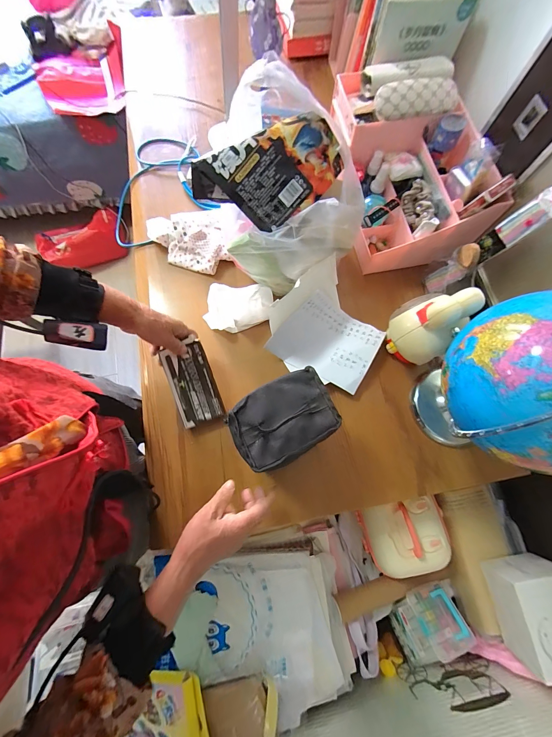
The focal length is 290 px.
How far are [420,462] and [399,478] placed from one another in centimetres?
5.4

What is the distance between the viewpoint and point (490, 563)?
1.919ft

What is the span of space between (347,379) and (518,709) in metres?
0.626

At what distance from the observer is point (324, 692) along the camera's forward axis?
0.557 metres

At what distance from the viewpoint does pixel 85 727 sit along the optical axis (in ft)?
0.878

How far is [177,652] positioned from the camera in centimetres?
53.3

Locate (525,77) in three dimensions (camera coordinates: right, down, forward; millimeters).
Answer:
(390, -455, 458)

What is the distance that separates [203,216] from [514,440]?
0.656m

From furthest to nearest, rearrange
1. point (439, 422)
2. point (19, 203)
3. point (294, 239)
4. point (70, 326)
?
point (19, 203)
point (439, 422)
point (294, 239)
point (70, 326)

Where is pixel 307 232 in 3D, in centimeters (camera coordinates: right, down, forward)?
(5.2, -22.3, 48.1)

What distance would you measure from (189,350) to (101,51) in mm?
1380

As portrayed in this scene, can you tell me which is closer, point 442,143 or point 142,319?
point 142,319

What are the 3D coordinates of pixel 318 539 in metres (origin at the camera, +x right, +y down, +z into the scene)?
(0.095, 0.378, 0.646)

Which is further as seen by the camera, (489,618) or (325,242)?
(489,618)

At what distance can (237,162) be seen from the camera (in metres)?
0.459

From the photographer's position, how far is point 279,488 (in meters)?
0.524

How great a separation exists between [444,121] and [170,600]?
0.876m

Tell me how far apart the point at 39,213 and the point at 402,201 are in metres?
1.597

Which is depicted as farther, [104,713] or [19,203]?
[19,203]

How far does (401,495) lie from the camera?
1.722ft

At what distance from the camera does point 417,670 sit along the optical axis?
609 mm

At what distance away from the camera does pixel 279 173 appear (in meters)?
0.469

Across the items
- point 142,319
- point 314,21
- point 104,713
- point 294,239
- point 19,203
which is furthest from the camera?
point 19,203
